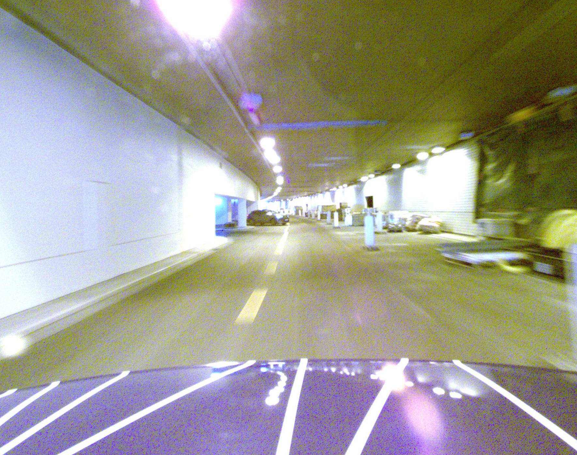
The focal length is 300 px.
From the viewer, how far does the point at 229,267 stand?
8932 millimetres

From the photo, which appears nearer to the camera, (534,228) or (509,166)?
(534,228)

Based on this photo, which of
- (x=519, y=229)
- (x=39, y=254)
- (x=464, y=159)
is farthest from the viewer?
(x=464, y=159)

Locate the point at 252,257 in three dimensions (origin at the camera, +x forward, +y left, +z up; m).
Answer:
(10.44, 1.22, -1.02)

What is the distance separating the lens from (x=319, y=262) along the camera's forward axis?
29.5 ft

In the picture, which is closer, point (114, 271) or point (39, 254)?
point (39, 254)

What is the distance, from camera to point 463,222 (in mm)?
13255

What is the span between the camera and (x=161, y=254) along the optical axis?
9.00 meters

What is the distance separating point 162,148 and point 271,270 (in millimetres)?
4950

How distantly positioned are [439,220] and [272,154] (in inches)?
373

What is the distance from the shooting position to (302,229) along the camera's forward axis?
74.0 ft

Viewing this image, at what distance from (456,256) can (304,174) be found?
19064 millimetres

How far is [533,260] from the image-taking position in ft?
20.0

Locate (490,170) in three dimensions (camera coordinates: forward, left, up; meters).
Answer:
(11.16, -7.94, 2.25)

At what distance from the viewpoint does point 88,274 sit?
19.9 feet

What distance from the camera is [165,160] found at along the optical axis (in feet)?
30.4

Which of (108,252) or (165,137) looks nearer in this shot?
(108,252)

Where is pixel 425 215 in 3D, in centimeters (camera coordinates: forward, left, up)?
(1731, -820, 73)

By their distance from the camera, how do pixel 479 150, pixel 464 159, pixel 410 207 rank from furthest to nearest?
pixel 410 207 → pixel 464 159 → pixel 479 150

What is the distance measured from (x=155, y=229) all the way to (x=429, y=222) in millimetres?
13255

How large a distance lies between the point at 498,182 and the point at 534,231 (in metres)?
2.91

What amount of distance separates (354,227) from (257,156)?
10268 mm

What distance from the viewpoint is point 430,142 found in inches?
507
